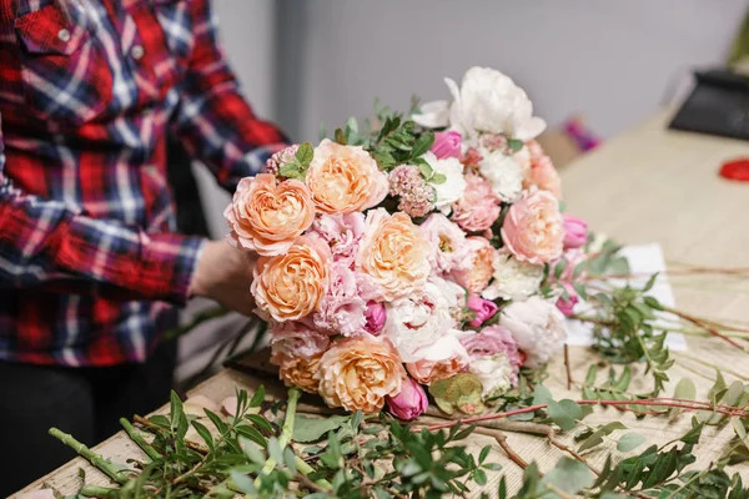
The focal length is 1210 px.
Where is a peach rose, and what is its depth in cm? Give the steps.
Pixel: (269, 213)
Edges: (230, 228), (311, 197)
Size in the image = sqrt((311 - 230)^2 + (228 - 197)^2) = 87 px
Real size: about 8.0 cm
Distance = focal length * real size / size in the image = 1210 * 8.0 / 87 = 111.3 cm
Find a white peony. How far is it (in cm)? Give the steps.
Pixel: (483, 107)
Edges: (423, 105), (544, 122)
Size in the image = sqrt((544 - 423)^2 + (122 - 105)^2) = 122 px
Real size: about 12.8 cm
Distance = focal length * real size / size in the image = 1210 * 12.8 / 122 = 127.0 cm
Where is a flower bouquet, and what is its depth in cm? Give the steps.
Pixel: (415, 255)
Edges: (272, 332), (557, 175)
Size in the image = sqrt((557 - 272)^2 + (332 - 175)^2) = 325 px
Real size: about 31.5 cm
Distance = focal length * real size / size in the image = 1210 * 31.5 / 325 = 117.3 cm
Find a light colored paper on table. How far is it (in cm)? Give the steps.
Pixel: (659, 292)
Edges: (574, 346), (664, 267)
Size in the image = sqrt((664 - 574)^2 + (346 - 267)^2) = 120 px
Real size: about 14.7 cm
Distance = focal length * real size / size in the image = 1210 * 14.7 / 120 = 148.2 cm
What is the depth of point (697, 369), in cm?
130.1
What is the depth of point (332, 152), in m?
1.149
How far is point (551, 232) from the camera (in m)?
1.233
